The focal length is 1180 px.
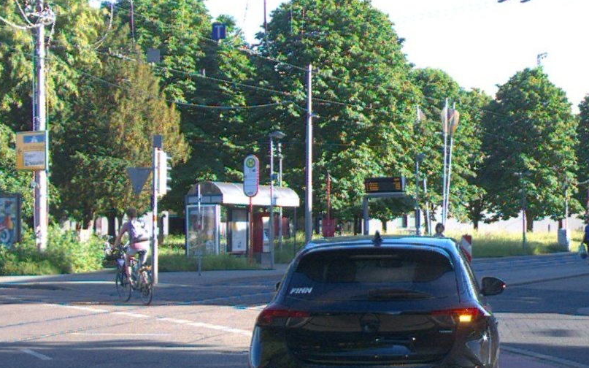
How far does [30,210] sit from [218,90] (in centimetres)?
1809

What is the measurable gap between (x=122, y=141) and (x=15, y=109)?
4580 mm

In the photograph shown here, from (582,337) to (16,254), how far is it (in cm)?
2798

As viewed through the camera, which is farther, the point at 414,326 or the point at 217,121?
the point at 217,121

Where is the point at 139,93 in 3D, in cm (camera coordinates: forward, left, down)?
(4888, 615, -343)

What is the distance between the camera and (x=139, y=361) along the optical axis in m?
13.7

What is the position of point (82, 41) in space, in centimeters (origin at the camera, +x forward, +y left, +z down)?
(4566, 778, -501)

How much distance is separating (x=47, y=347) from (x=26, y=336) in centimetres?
188

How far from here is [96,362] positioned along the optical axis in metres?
13.6

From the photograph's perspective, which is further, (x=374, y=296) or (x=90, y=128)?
(x=90, y=128)

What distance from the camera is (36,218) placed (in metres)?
41.1

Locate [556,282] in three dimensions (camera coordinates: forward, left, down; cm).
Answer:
(3166, -715, 258)

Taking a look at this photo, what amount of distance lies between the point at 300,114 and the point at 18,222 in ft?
64.6

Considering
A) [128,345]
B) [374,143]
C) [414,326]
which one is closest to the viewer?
[414,326]

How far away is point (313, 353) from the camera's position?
25.1ft

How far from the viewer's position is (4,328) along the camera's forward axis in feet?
60.4

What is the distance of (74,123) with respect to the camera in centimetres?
4845

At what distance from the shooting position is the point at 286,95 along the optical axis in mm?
59912

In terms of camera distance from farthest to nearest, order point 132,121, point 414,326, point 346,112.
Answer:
point 346,112, point 132,121, point 414,326

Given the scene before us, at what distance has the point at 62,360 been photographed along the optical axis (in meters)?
13.8

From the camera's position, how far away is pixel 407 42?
68.3 m

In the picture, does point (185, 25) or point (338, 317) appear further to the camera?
point (185, 25)

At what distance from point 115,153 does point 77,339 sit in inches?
1266
